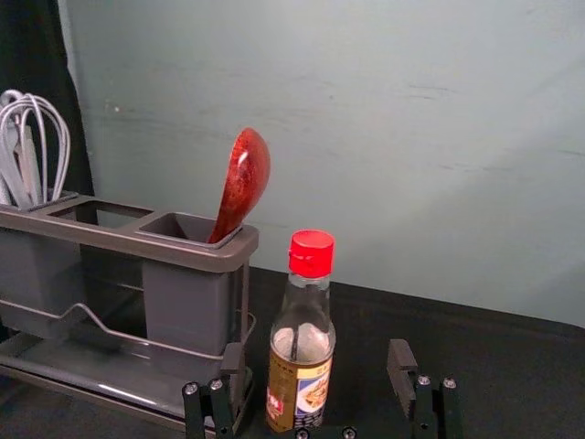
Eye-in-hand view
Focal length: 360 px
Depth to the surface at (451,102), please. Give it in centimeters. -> 68.9
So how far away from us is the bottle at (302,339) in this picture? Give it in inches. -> 9.6
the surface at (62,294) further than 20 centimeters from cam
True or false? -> True.
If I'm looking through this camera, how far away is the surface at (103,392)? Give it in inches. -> 11.7
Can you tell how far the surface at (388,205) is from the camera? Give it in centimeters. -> 78.1
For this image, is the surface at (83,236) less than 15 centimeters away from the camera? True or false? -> False.
